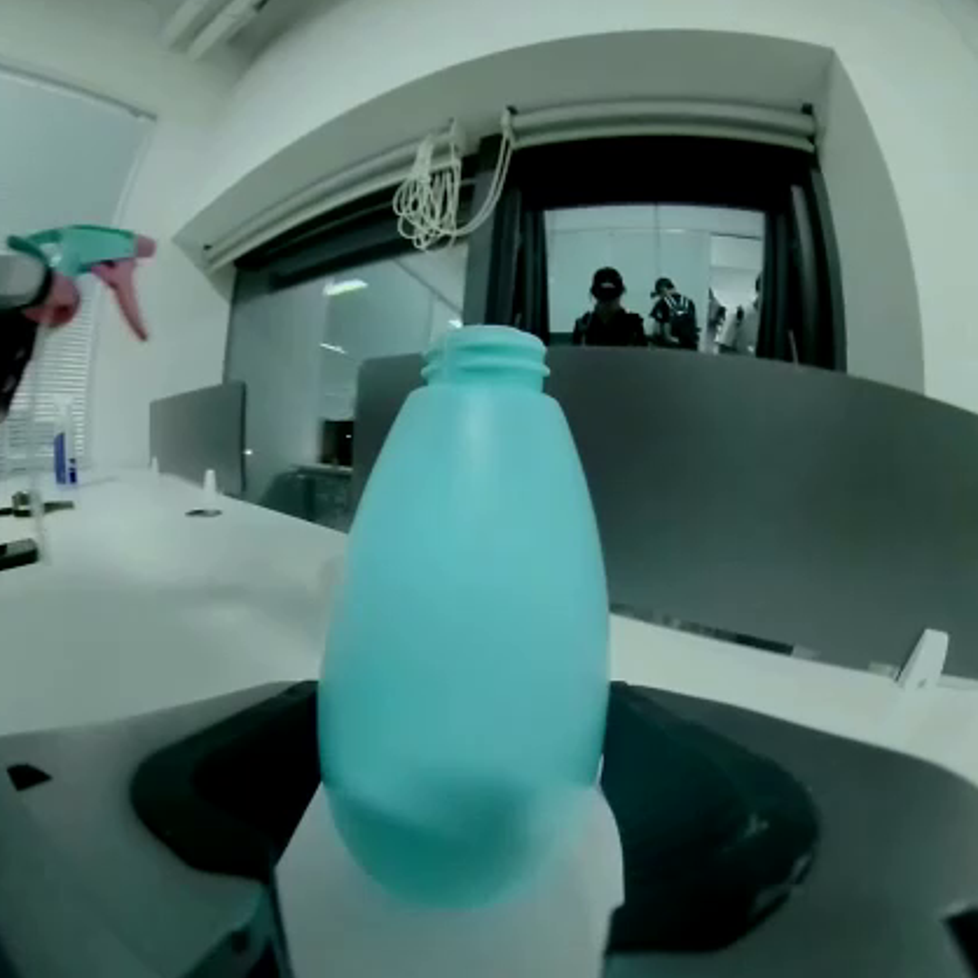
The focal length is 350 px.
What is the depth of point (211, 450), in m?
0.716
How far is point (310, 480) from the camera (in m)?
1.899
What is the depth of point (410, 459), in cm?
7.1
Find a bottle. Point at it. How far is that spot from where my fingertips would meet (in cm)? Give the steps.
Where the fingertips would meet: at (435, 679), depth: about 10.7 cm
Bottle: at (464, 670), depth: about 6.0 cm
Ahead = object depth - fingertip depth = 6.0 - 10.7 = -4.7 cm
Right of the fingertips: about 0.8 cm
Down from the fingertips: about -2.5 cm
Total distance = sqrt(ahead^2 + right^2 + down^2) = sqrt((-4.7)^2 + 0.8^2 + (-2.5)^2) = 5.4 cm
